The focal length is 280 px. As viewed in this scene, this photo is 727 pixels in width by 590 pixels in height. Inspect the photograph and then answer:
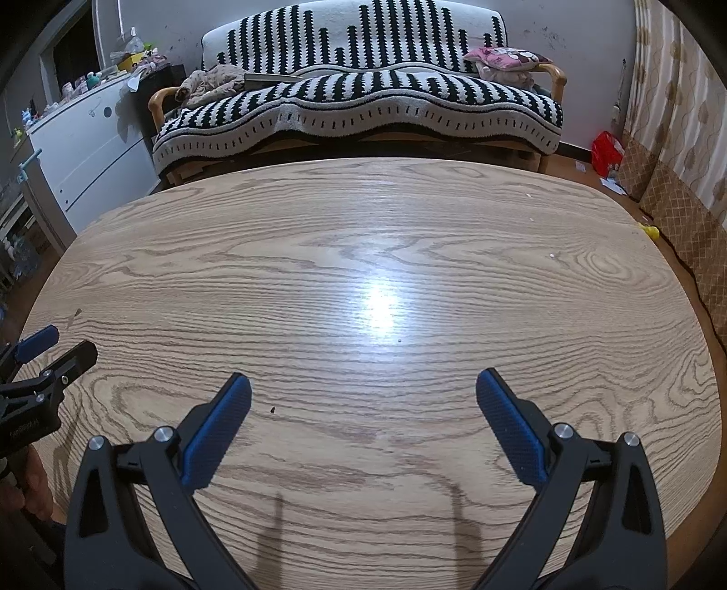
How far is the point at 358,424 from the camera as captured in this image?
0.538ft

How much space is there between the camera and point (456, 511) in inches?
4.85

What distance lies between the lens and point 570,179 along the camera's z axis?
125.8cm

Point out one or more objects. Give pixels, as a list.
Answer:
- red bag (607, 151)

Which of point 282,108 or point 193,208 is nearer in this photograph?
point 193,208

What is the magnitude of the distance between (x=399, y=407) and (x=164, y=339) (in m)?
0.213

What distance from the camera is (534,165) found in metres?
1.324

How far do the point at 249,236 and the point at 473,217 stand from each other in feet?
0.820

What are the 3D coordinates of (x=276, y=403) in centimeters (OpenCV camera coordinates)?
(-6.0, 7.3, 17.3)

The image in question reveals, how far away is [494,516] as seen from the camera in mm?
117

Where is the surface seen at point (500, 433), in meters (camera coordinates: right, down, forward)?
(0.050, 0.050, 0.085)

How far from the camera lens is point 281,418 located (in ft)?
0.548

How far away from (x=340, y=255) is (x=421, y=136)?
80.4 centimetres

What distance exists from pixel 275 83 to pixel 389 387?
3.883 feet

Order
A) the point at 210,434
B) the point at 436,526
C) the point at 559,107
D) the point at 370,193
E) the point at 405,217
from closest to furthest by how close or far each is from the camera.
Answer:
1. the point at 210,434
2. the point at 436,526
3. the point at 405,217
4. the point at 370,193
5. the point at 559,107

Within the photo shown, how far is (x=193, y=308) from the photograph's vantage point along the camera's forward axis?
0.227 meters

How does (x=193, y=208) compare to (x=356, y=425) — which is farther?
(x=193, y=208)

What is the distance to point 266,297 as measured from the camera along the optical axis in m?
0.230
